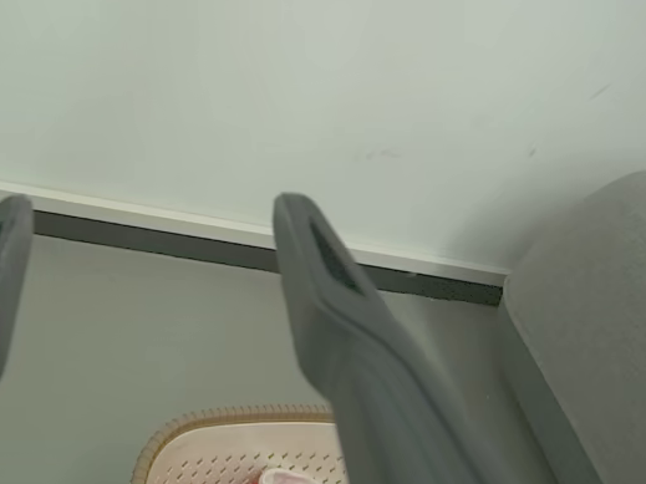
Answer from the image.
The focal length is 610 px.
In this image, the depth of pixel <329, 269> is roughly 4 inches.
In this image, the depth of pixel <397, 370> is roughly 3 inches.
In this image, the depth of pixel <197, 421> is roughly 19 inches.
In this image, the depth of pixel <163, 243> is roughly 31 inches.
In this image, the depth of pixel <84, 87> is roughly 24 inches.
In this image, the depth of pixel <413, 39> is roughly 28 inches.
